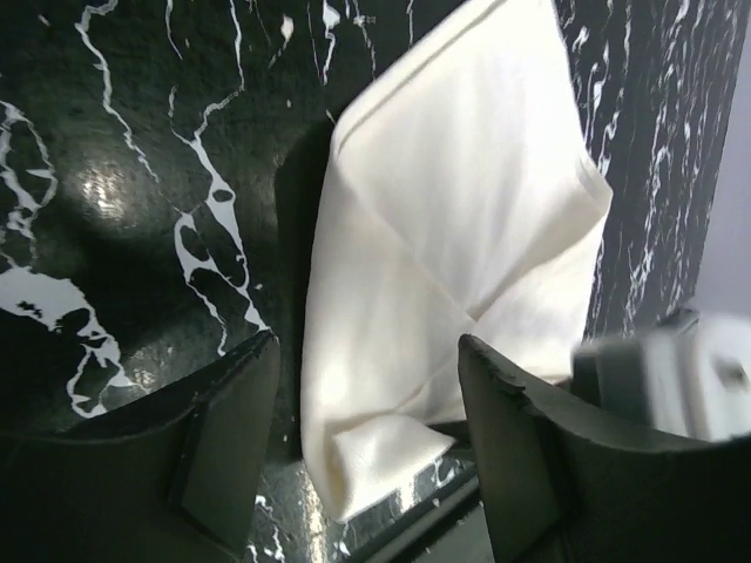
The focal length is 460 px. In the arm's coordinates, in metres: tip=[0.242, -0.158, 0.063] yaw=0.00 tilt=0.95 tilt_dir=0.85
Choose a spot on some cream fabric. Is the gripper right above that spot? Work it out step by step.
Cream fabric: pixel (465, 199)
Spot straight below the gripper: (280, 310)
Error right in the image ~ 0.115 m
Error up in the image ~ 0.045 m
Image right, in the arm's axes = (cos(yaw), sin(yaw)) = (cos(0.00), sin(0.00)) = (1.000, 0.000)
Image up, in the arm's axes = (-sin(yaw), cos(yaw)) = (0.000, 1.000)
Move = error right * image right + error up * image up = 0.115 * (1.000, 0.000) + 0.045 * (0.000, 1.000) = (0.115, 0.045) m
Target = tip + move = (0.242, -0.158) + (0.115, 0.045) = (0.357, -0.113) m
Length of the move = sqrt(0.115**2 + 0.045**2) = 0.123 m
Lined up (within 0.02 m)? 0.123 >= 0.02, so no
